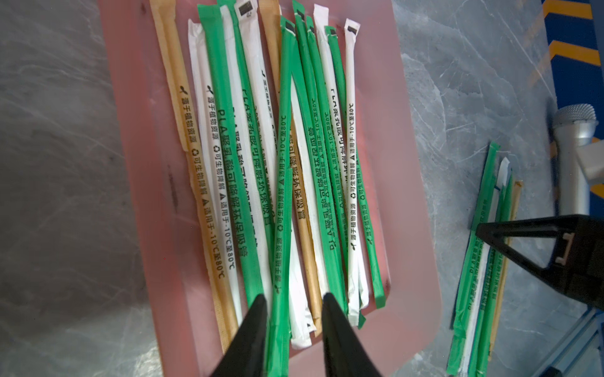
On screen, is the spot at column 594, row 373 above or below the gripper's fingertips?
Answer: below
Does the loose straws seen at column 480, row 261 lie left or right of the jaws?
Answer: right
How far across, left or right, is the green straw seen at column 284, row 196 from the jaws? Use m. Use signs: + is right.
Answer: -0.008
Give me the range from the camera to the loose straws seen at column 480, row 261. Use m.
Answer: 0.263
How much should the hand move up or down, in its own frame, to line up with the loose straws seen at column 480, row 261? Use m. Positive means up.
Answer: -0.110
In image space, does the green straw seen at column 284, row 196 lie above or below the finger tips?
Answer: above
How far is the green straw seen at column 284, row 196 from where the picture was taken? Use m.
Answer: 0.144
